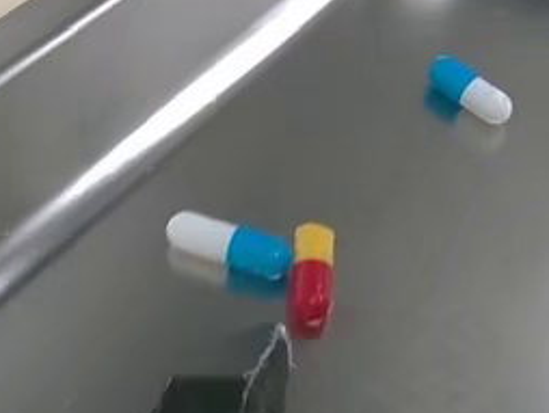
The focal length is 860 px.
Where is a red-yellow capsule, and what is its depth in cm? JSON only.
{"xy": [308, 277], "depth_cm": 14.7}
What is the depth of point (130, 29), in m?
0.164
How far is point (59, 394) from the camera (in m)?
0.133
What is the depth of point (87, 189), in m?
0.157
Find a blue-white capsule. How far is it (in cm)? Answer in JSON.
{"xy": [230, 245], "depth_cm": 15.0}
